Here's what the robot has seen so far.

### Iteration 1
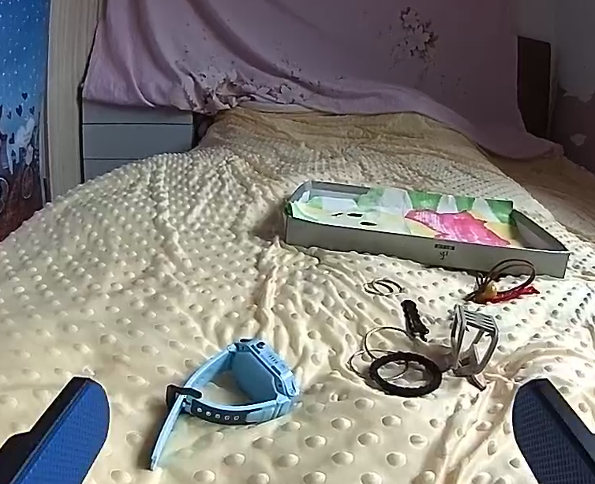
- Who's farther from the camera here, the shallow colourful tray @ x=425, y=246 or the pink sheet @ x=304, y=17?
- The pink sheet.

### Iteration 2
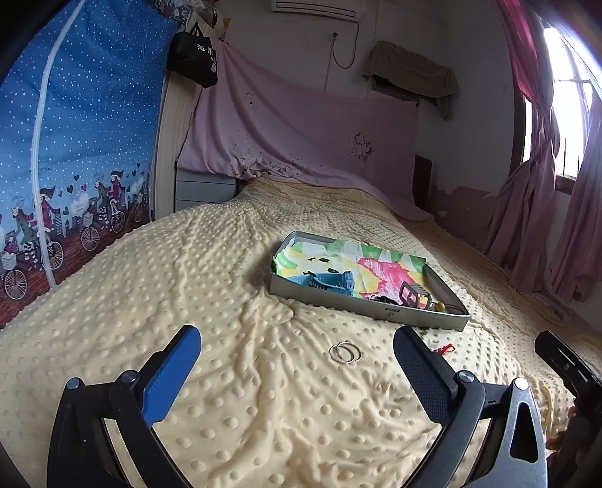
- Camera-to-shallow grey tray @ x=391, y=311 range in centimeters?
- 31.5cm.
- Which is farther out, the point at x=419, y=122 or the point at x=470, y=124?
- The point at x=419, y=122.
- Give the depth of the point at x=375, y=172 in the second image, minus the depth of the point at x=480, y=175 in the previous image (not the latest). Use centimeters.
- 52.2cm.
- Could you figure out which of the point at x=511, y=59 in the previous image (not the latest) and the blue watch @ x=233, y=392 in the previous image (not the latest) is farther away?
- The point at x=511, y=59 in the previous image (not the latest).
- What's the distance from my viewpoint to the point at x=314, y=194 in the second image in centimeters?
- 127.5cm.
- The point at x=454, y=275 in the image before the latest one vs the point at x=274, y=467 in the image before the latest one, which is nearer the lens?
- The point at x=274, y=467 in the image before the latest one.
